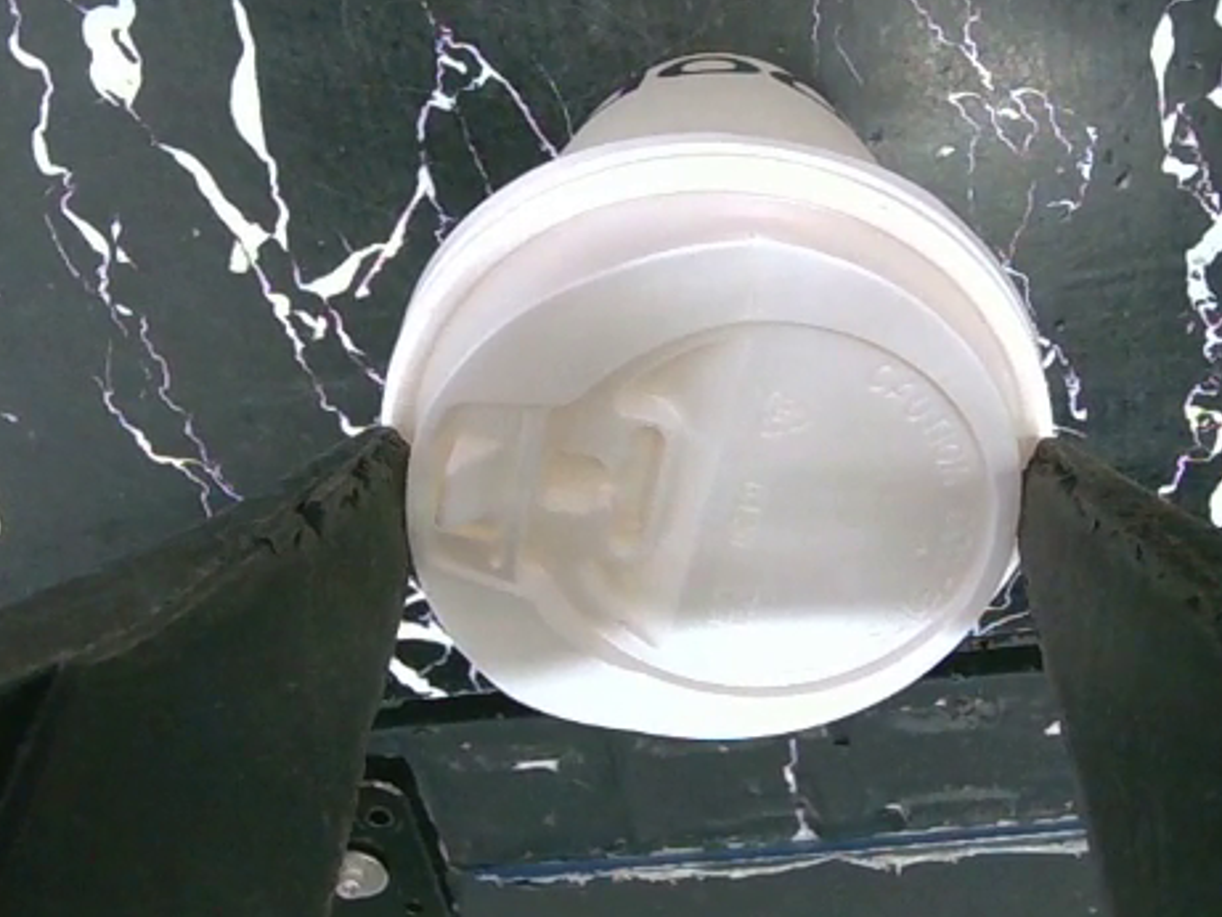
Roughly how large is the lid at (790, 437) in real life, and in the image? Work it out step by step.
Physical size ≈ 7.6 cm
Edges: (406, 437), (1040, 437)
Size in pixels = 1040 - 406 = 634 px
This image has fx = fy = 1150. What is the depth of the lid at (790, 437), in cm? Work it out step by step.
Distance from the camera = focal length · physical size / size in pixels = 1150 · 7.6 / 634 = 13.8 cm
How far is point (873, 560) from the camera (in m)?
0.142
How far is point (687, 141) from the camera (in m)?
0.130
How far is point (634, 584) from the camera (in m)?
0.143
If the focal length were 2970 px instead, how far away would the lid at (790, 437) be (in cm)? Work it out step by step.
Distance from the camera = focal length · physical size / size in pixels = 2970 · 7.6 / 634 = 35.6 cm
